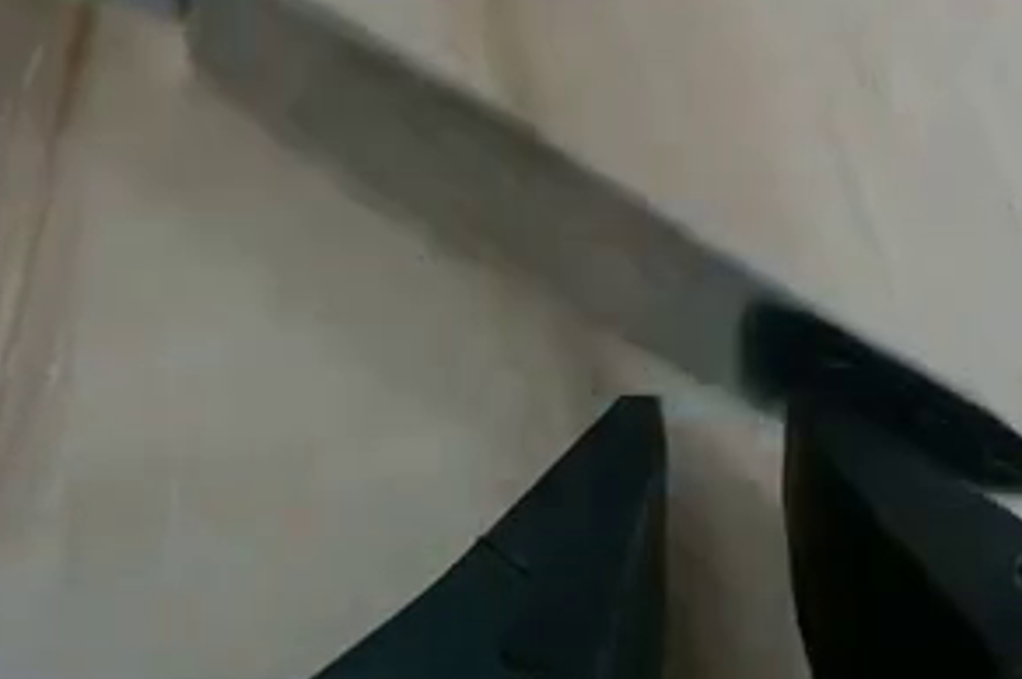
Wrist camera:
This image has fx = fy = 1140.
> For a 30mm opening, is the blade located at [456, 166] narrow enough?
yes
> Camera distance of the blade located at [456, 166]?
Depth: 137mm.
